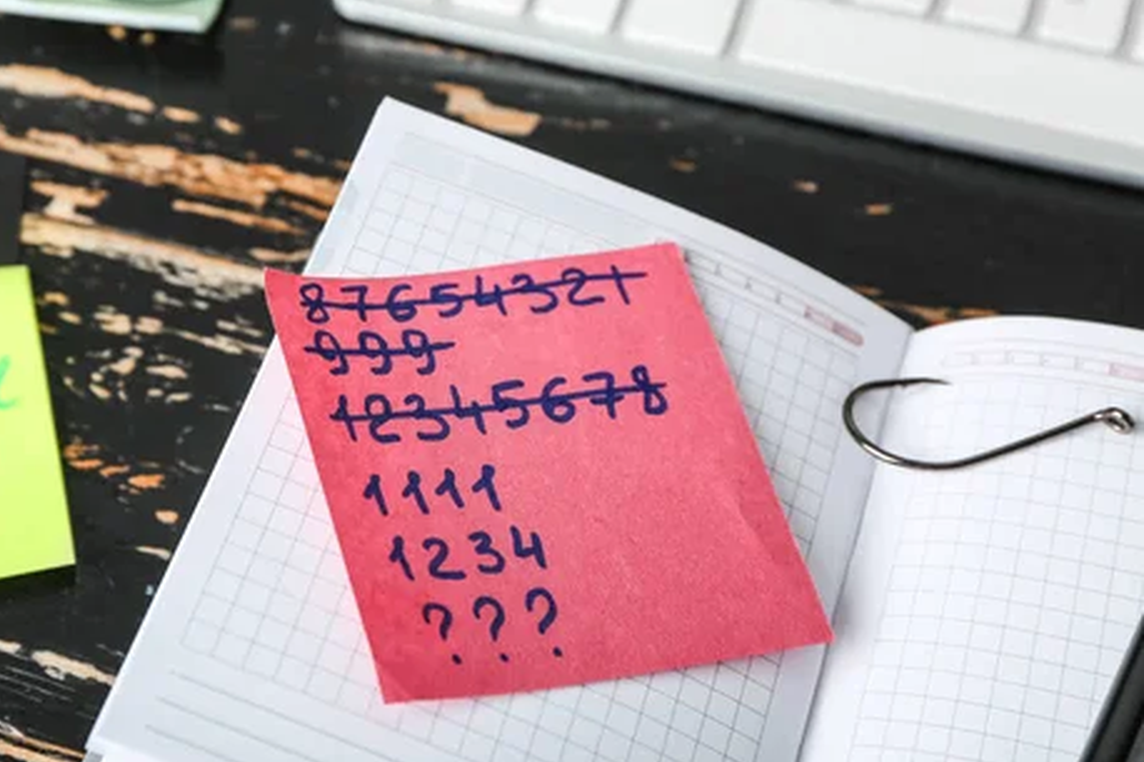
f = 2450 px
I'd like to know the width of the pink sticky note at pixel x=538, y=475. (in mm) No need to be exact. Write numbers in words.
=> ninety-one millimetres
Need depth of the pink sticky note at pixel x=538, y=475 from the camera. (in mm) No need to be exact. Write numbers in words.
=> four hundred eighteen millimetres
